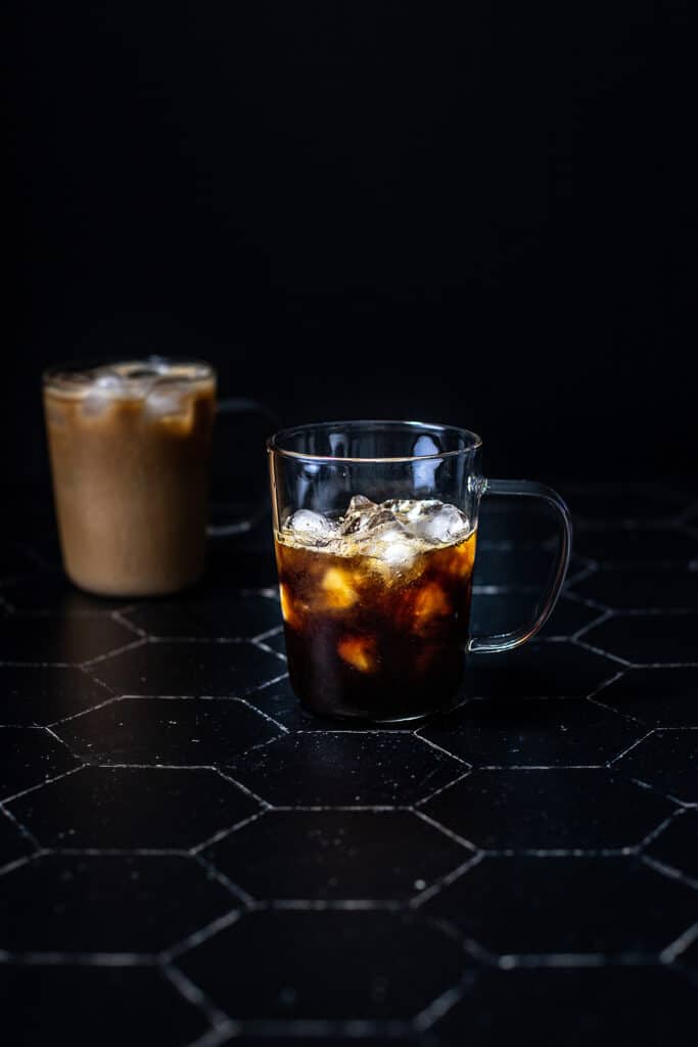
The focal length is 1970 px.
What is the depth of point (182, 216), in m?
1.197
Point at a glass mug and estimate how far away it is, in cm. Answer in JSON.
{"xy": [386, 563], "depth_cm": 73.5}
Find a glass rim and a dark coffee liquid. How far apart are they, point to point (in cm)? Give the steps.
Glass rim: at (367, 424), depth ≈ 78.2 cm
Dark coffee liquid: at (375, 626), depth ≈ 74.1 cm
Offset across the image ≈ 7.8 cm
Depth offset = 78.2 − 74.1 = 4.1 cm
Straight-line distance = √(offset across the image² + depth offset²) = √(7.8² + 4.1²) = 8.8 cm
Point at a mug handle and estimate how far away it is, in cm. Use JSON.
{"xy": [555, 570], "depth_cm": 76.4}
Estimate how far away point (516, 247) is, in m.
1.220
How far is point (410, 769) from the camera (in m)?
0.732
